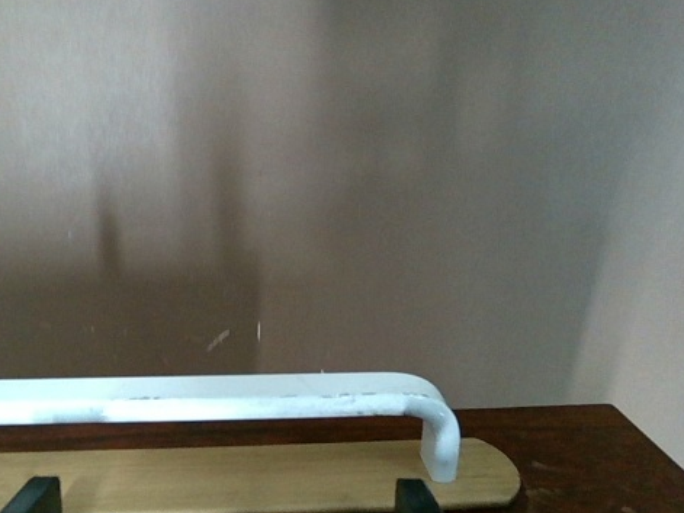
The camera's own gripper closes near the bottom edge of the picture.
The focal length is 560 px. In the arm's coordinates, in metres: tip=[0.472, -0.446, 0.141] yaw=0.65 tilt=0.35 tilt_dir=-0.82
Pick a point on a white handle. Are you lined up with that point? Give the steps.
White handle: at (265, 397)
Where the gripper would land: (229, 493)
Gap right in the image ≈ 0.012 m
Gap up in the image ≈ 0.027 m
Image right, in the arm's axes = (cos(yaw), sin(yaw)) = (cos(0.65), sin(0.65)) = (0.796, 0.605)
Image up, in the arm's axes = (-sin(yaw), cos(yaw)) = (-0.605, 0.796)
Move = gap right * image right + gap up * image up = 0.012 * (0.796, 0.605) + 0.027 * (-0.605, 0.796) = (-0.007, 0.029) m
New position = tip + move = (0.472, -0.446) + (-0.007, 0.029) = (0.465, -0.417) m
Distance to move = sqrt((-0.007)^2 + 0.029^2) = 0.030 m
Lined up (within 0.02 m)? 0.030 >= 0.02, so no
